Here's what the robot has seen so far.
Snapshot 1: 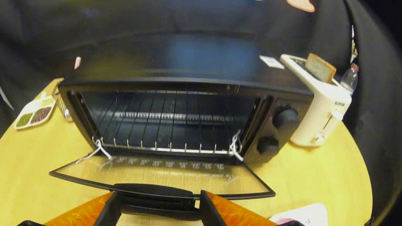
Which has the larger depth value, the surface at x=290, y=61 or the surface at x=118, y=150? The surface at x=290, y=61
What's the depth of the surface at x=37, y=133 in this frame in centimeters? 28.9 centimetres
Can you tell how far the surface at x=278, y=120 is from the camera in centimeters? 20.8 centimetres
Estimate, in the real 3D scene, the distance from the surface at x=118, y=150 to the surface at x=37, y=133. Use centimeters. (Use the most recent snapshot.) 29.3 centimetres
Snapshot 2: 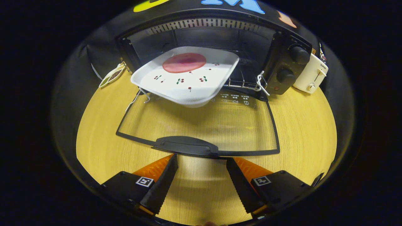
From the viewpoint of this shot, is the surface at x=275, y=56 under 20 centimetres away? Yes
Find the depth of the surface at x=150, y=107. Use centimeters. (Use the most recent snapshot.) 18.7 centimetres
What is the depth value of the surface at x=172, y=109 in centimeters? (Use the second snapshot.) 18.2 centimetres
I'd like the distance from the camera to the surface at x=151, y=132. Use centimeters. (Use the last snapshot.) 15.3 centimetres
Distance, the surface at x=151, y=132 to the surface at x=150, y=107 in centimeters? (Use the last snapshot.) 6.6 centimetres
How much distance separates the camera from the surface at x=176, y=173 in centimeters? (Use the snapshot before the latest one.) 26.9 centimetres
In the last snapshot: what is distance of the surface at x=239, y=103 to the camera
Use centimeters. 18.7 centimetres
